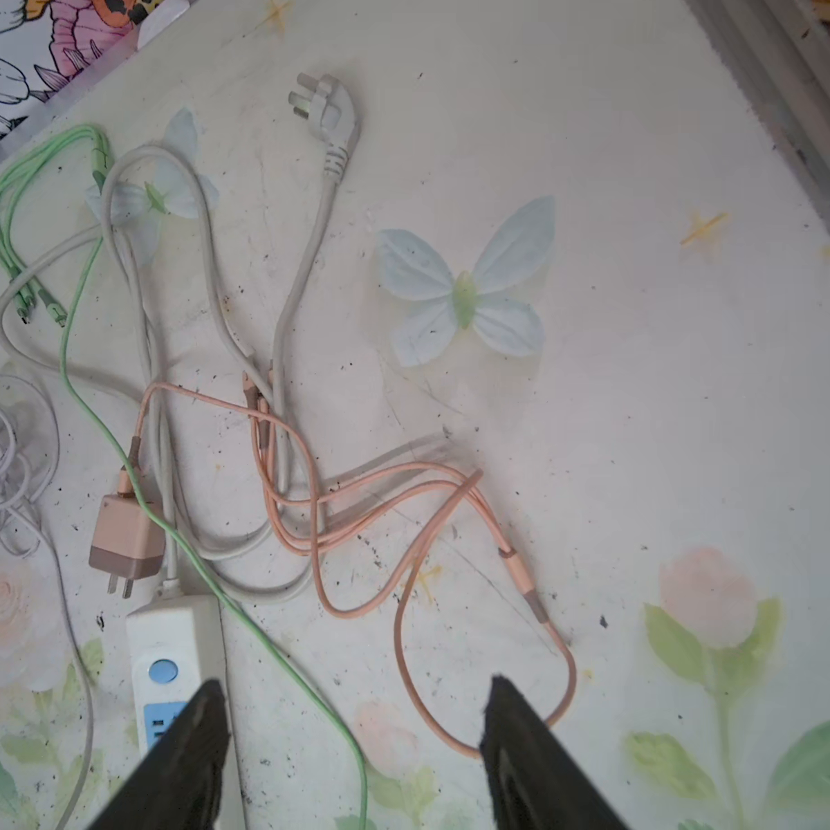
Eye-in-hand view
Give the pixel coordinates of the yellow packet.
I can't spot any yellow packet.
The white three-pin plug at [325, 108] — how much sideways and how much up or down to line up? Roughly is fine.
14 millimetres left and 129 millimetres up.
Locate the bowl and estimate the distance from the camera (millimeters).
I don't see any bowl in this image.
